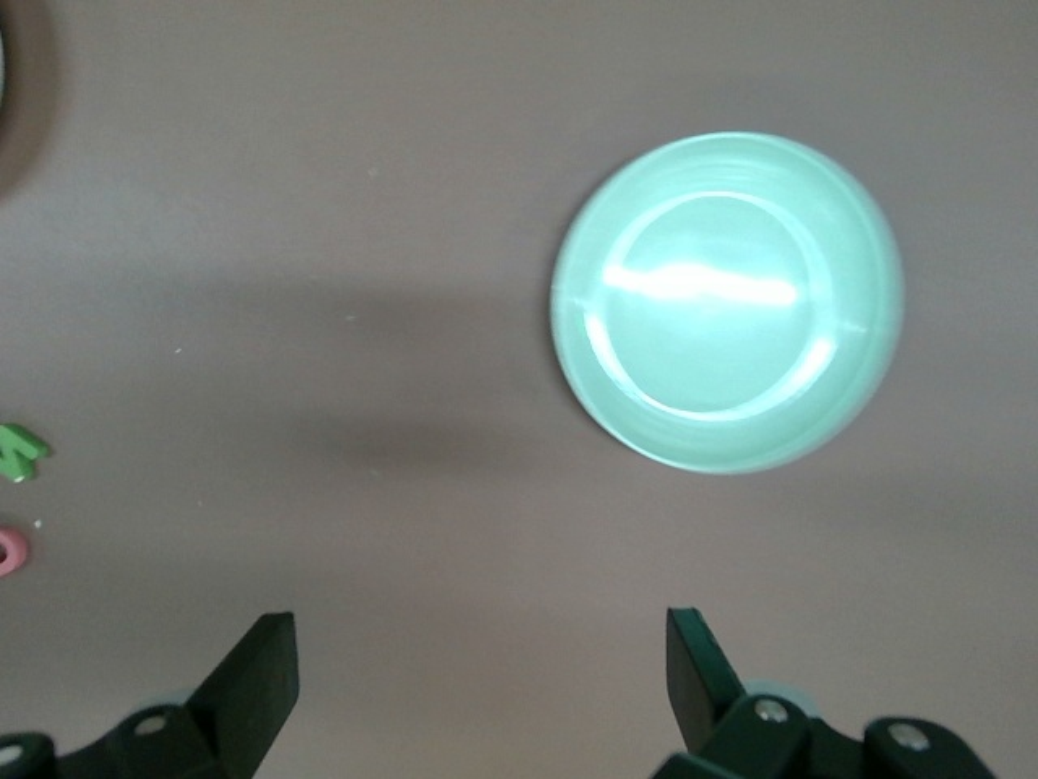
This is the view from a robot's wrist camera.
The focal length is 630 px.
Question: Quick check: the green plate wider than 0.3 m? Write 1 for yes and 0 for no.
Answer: 0

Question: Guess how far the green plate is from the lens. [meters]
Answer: 0.382 m

